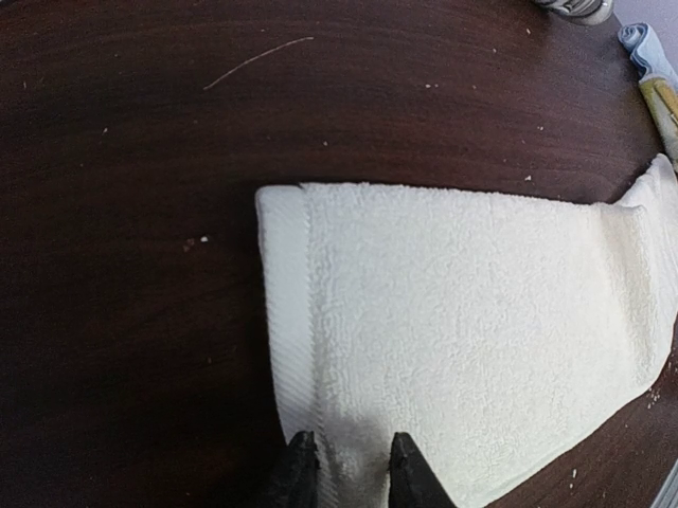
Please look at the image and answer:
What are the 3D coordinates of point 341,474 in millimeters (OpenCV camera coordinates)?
(-2, 66, 98)

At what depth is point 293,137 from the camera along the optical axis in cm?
11.8

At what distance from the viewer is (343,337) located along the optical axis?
0.353 ft

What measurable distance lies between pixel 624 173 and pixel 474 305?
9.04 inches

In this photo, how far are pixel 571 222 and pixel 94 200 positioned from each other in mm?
211

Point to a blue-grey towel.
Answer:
(641, 48)

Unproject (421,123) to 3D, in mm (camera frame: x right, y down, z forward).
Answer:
(31, -60, 142)

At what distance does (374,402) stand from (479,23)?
0.23m

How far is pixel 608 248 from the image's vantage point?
0.580 ft

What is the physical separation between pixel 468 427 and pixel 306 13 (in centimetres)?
18.7

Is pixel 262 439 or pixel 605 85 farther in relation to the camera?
pixel 605 85

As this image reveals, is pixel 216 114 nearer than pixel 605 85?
Yes

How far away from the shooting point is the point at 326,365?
0.10m

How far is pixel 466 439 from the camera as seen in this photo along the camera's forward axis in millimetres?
118

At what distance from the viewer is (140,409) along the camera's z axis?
0.08 meters

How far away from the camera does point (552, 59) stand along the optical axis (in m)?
0.22

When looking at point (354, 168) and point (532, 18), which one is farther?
point (532, 18)

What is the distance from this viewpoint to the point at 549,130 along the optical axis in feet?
0.61
